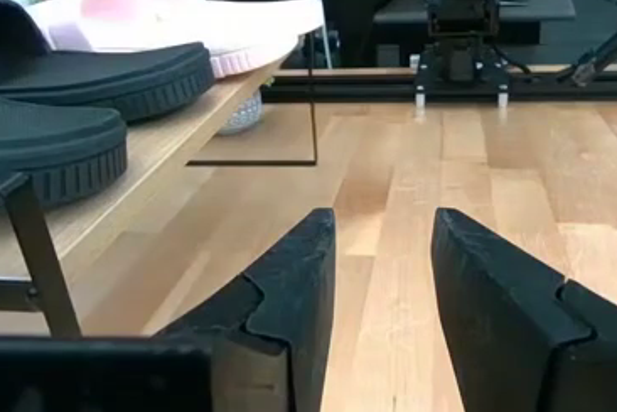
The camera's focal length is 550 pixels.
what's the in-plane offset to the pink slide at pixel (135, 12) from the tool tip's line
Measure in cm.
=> Left by 15.9 cm; up by 0.5 cm.
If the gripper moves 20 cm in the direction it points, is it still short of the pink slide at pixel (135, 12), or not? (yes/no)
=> Yes.
